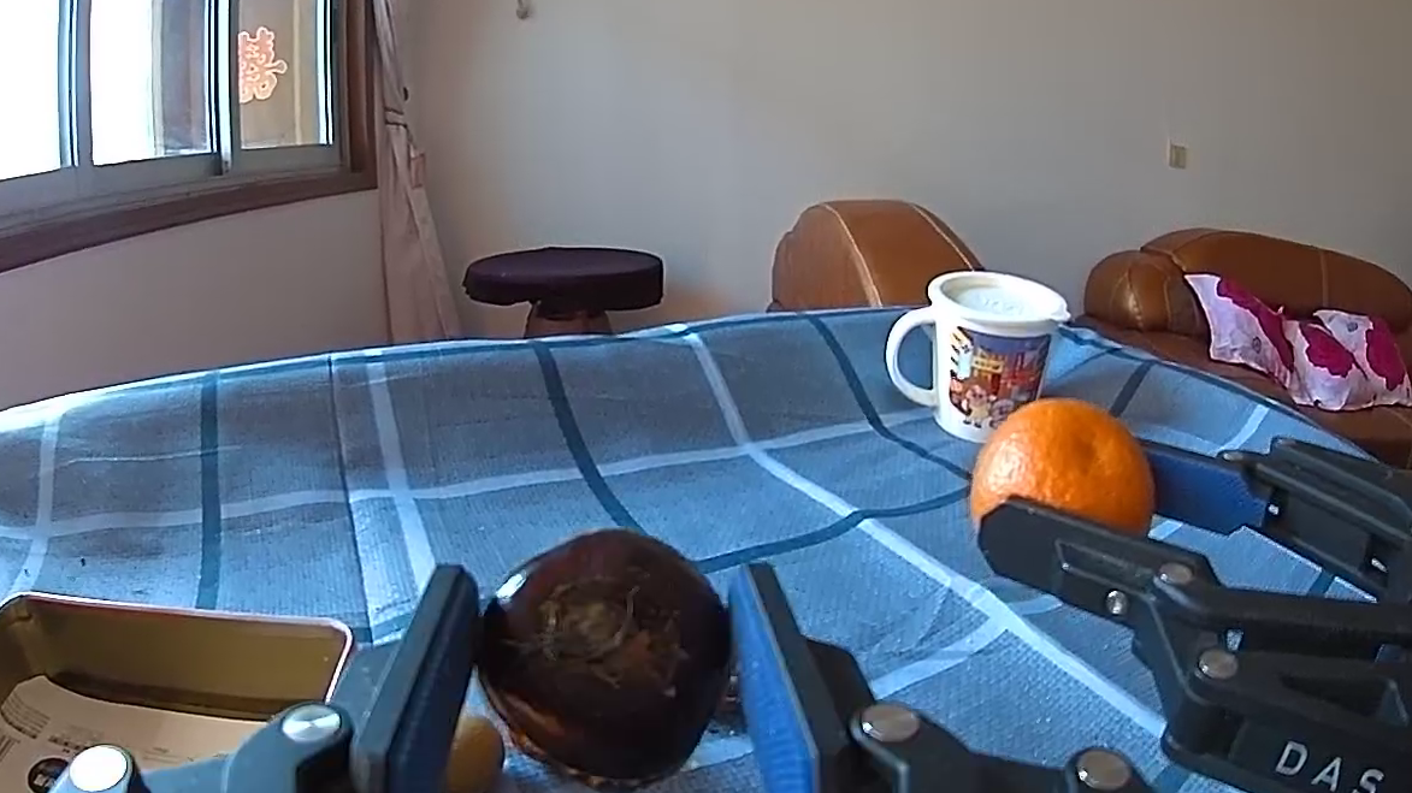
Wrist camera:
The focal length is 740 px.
<question>If objects are stored in an array ordered by image column, with index 0 at the left, which gets index 0: the dark brown round fruit seen at (x=606, y=645) or the orange seen at (x=1067, y=455)? Answer in JSON.</question>
<answer>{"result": "the dark brown round fruit"}</answer>
<question>If columns are counted from the image's left edge, is the dark brown round fruit seen at (x=606, y=645)'s column number minus the orange seen at (x=1067, y=455)'s negative or positive? Answer in JSON.</question>
<answer>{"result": "negative"}</answer>
